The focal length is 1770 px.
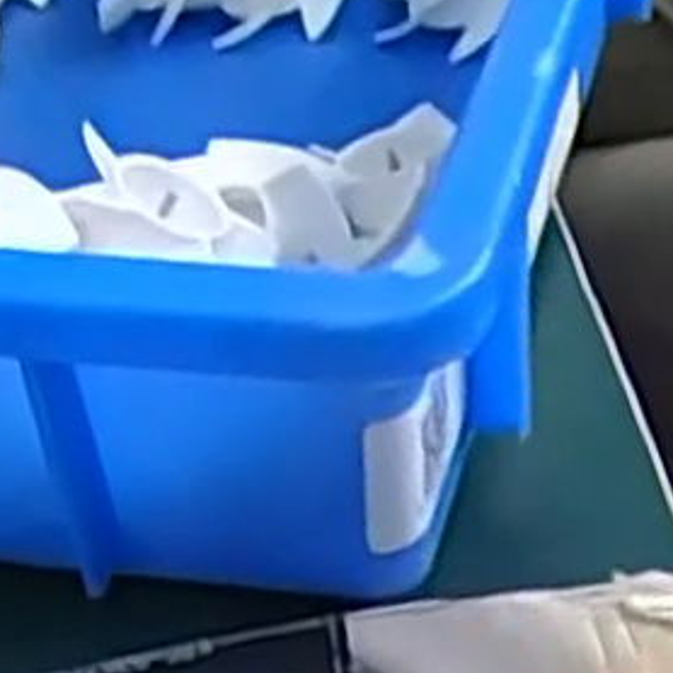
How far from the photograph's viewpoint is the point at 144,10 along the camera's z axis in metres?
0.500

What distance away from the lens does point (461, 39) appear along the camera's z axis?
0.483 meters

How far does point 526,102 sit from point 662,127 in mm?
467

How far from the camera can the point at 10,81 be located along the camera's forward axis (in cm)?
49.7

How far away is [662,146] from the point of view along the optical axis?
0.747m

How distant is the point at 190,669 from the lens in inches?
12.34

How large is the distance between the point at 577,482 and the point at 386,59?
9.15 inches

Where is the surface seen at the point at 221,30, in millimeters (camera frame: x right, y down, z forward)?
(-33, -87, 506)

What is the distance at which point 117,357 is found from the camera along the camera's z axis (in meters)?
0.276

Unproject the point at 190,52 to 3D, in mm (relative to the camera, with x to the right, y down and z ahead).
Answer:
(-41, -81, 505)

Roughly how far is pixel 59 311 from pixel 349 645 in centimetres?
8.1

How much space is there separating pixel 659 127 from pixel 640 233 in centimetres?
6.6

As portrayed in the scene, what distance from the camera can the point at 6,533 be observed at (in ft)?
1.090

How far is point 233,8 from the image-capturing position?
1.656ft

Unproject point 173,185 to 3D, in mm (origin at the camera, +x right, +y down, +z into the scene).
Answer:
(-32, -30, 355)

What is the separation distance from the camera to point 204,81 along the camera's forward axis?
507 millimetres
